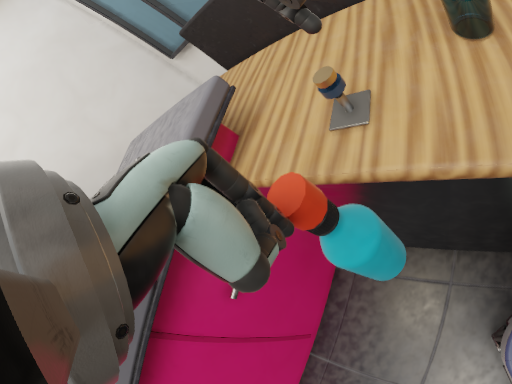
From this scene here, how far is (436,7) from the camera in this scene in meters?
0.362

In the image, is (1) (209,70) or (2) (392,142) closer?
(2) (392,142)

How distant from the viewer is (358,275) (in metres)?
1.016

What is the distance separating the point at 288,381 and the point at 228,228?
1182 mm

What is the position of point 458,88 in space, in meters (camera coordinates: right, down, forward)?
(0.343, -0.175, 0.294)

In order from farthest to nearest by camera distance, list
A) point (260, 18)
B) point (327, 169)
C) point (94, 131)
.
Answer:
point (94, 131) → point (260, 18) → point (327, 169)

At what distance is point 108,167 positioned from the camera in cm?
144.5

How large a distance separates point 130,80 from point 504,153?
196.7 cm

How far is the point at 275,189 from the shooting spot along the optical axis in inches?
6.84

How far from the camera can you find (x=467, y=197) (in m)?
0.368

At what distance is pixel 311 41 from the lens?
0.679 metres

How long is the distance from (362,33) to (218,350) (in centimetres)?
101.1

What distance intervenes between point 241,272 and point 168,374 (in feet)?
2.344

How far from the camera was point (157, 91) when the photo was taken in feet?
5.480

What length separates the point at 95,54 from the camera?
1318 millimetres

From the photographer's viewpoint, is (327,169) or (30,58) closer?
(327,169)

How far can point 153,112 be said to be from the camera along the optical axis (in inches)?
65.24

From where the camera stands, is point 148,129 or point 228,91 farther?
point 148,129

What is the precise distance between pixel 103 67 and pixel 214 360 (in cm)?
185.6

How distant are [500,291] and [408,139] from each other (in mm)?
812

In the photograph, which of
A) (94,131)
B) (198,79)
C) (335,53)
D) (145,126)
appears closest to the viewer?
(335,53)

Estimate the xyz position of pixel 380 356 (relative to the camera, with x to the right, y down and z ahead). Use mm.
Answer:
(513, 677, 771)

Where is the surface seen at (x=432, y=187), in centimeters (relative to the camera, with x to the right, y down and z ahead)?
(33.8, -0.9, 39.0)
